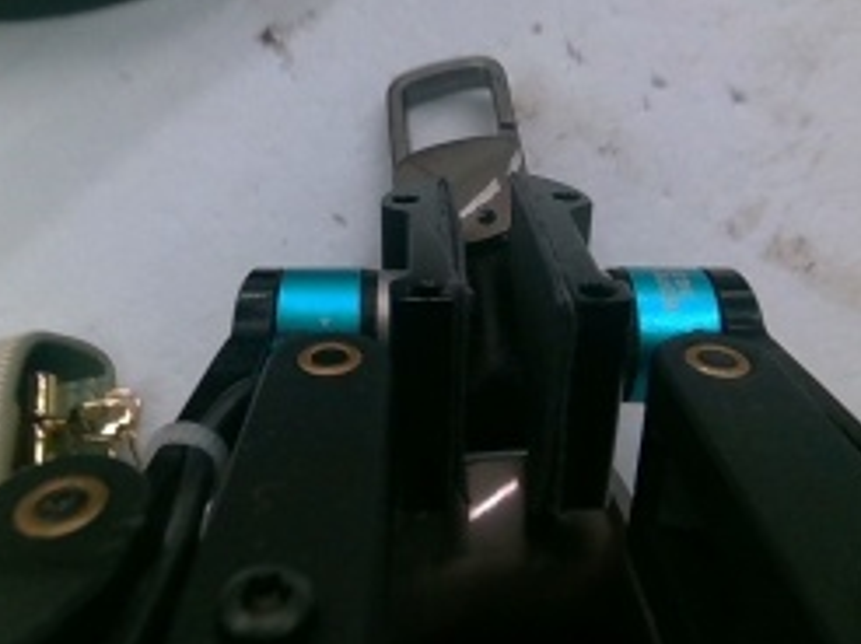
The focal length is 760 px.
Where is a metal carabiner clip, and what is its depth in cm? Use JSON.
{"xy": [477, 162], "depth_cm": 11.5}
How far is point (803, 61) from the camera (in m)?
0.142
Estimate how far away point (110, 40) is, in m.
0.154
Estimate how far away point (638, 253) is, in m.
0.125
